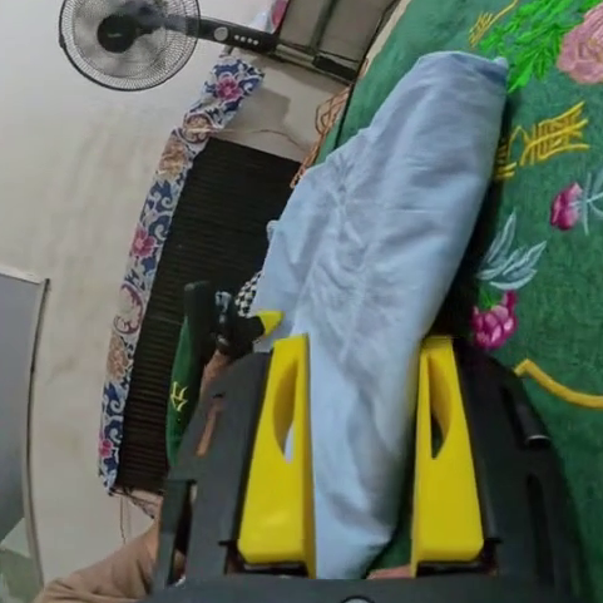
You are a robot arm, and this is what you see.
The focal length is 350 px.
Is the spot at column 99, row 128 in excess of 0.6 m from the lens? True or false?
True.
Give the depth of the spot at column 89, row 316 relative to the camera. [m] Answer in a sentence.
The spot at column 89, row 316 sits about 1.4 m away.
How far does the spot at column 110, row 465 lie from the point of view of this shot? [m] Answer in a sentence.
I'd say 1.4 m.
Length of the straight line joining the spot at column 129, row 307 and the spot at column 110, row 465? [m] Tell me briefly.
About 0.7 m, straight-line.
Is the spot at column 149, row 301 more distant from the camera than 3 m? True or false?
False.
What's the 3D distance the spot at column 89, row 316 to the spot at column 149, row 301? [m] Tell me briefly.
Roughly 0.3 m in a straight line.
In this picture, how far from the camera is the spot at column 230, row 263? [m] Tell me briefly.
1.5 m.
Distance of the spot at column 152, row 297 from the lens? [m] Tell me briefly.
About 1.4 m.
